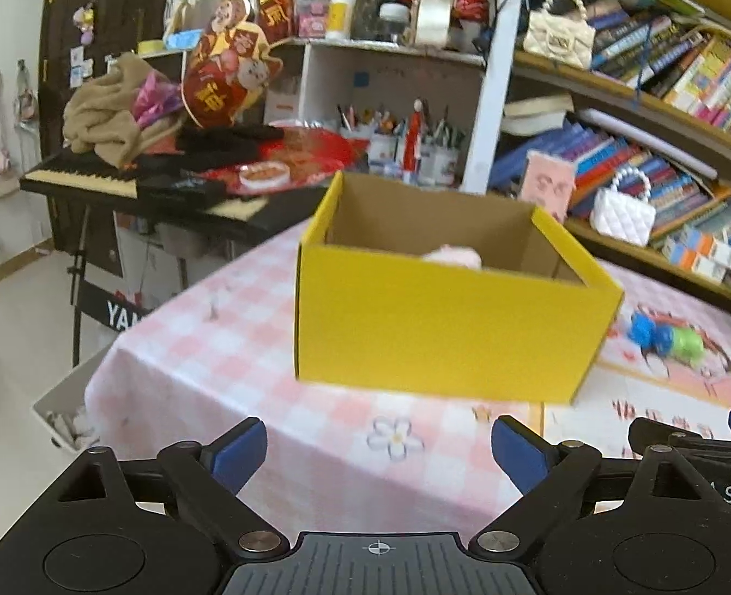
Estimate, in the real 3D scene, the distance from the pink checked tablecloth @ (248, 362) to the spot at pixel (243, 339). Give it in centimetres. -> 3.2
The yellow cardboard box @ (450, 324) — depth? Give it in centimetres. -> 27.5
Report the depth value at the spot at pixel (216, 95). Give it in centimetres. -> 76.0
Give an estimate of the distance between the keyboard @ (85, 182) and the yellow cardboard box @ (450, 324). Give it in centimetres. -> 84.1
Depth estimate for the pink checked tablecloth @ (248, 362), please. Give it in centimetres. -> 32.2
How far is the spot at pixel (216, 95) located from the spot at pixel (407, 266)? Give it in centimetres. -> 74.2
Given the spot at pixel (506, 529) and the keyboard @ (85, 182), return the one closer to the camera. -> spot at pixel (506, 529)
